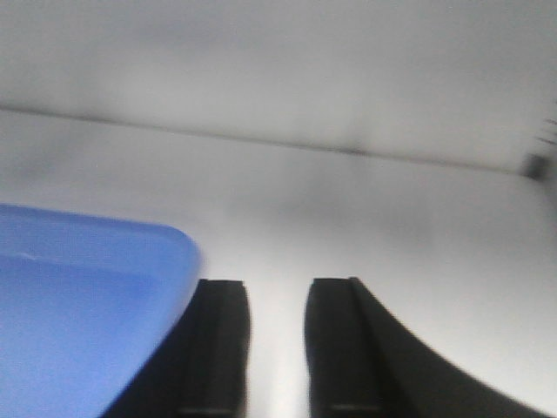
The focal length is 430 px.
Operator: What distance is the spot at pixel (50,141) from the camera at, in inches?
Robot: 17.9 in
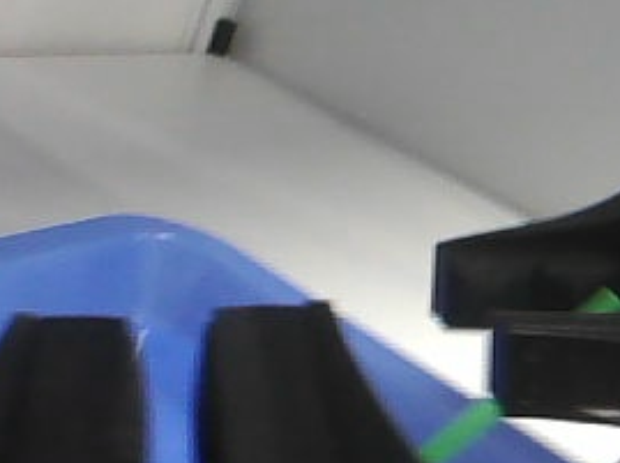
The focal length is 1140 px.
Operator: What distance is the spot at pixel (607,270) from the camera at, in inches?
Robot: 12.0 in
